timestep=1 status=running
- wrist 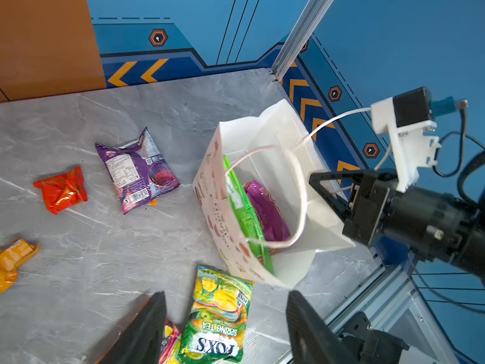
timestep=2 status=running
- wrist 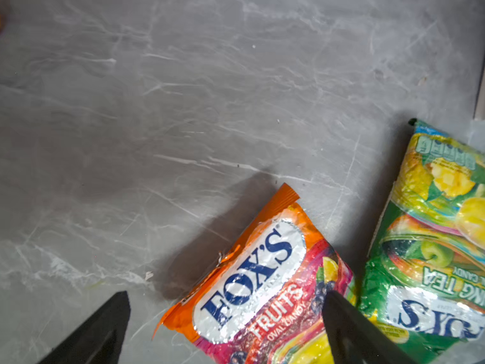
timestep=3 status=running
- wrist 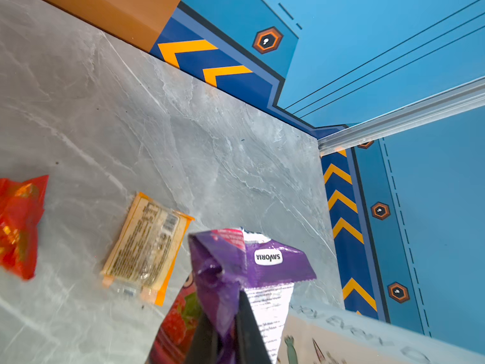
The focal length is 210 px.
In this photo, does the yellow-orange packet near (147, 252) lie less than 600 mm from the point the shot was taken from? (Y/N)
Y
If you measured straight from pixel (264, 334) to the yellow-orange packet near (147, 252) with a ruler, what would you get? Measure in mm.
179 mm
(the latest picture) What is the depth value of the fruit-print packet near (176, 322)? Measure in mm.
90 mm
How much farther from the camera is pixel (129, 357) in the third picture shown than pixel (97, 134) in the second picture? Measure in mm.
65 mm
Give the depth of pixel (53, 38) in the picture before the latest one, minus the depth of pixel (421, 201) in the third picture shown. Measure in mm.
-439 mm
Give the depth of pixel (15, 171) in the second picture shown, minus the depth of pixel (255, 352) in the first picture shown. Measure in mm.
-304 mm
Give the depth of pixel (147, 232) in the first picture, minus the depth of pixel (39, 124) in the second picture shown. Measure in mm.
304 mm
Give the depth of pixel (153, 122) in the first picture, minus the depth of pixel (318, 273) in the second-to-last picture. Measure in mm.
380 mm
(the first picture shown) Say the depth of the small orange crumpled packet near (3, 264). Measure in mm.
328 mm
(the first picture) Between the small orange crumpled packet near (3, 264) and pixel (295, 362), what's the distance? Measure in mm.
487 mm
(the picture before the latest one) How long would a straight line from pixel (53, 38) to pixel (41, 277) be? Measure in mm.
167 mm
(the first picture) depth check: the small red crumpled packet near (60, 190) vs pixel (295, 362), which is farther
The small red crumpled packet near (60, 190)
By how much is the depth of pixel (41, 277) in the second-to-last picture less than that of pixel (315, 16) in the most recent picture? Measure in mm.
152 mm
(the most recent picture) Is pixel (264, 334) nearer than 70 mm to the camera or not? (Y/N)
N
